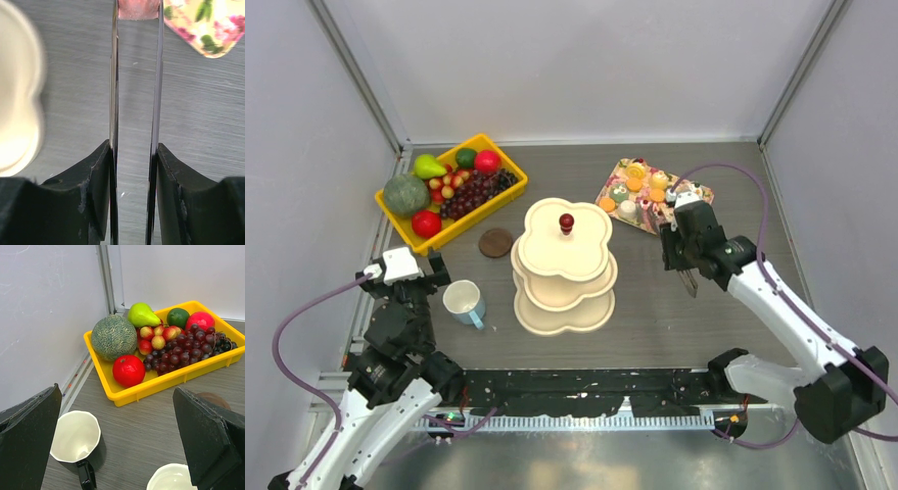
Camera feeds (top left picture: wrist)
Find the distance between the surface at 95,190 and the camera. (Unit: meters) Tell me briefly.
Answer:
In this image, the depth of the surface at 95,190 is roughly 0.087 m.
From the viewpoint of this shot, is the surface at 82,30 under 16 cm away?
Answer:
No
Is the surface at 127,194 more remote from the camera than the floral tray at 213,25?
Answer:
Yes
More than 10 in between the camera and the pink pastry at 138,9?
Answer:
No
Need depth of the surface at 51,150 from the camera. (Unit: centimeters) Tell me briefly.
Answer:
From where the picture was taken, the surface at 51,150 is about 30.0 cm away.
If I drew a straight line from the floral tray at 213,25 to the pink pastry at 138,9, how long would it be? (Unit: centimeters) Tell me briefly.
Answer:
The distance from the floral tray at 213,25 to the pink pastry at 138,9 is 13.5 cm.
